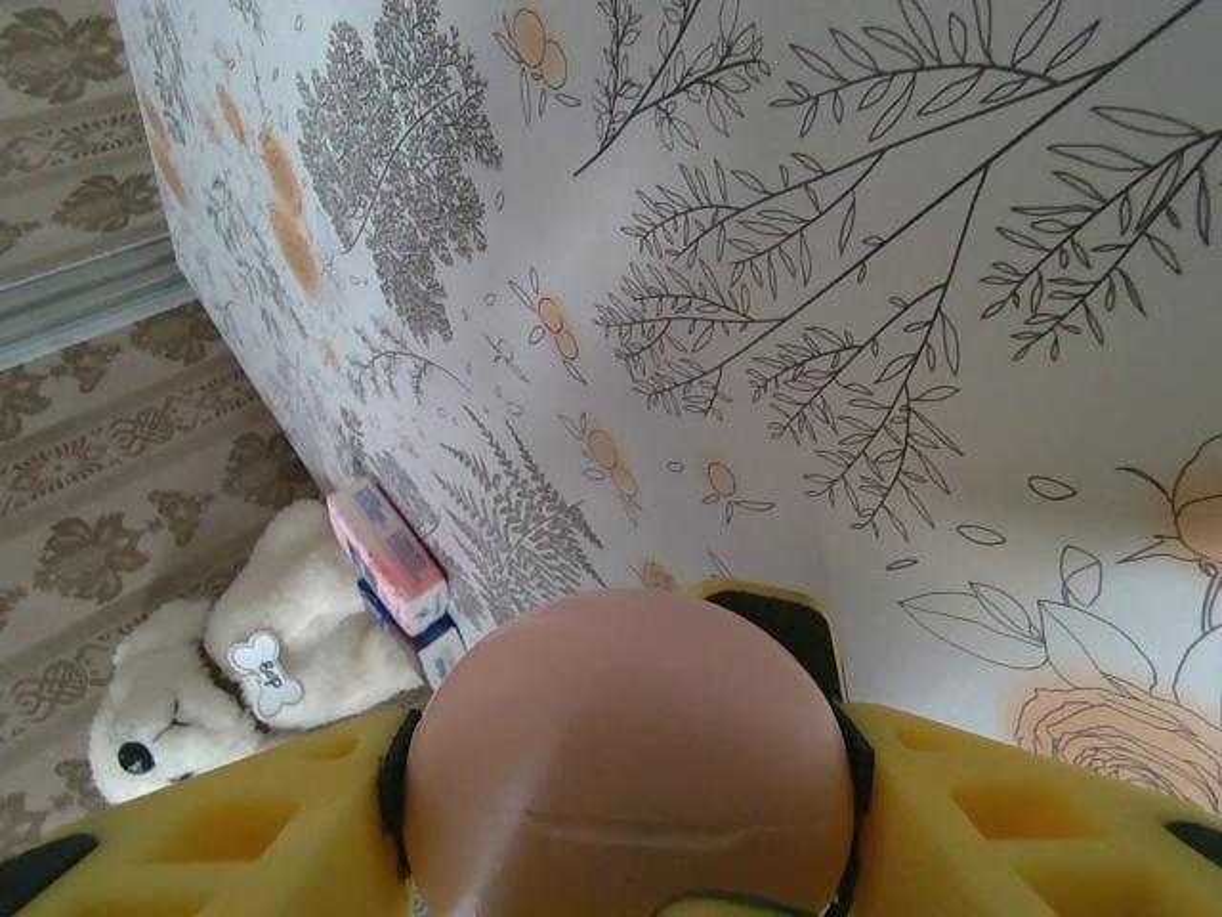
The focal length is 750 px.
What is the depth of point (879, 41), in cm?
9.1
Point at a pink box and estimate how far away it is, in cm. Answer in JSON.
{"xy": [401, 572], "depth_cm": 37.8}
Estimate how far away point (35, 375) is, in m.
0.560
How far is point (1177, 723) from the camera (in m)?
0.106
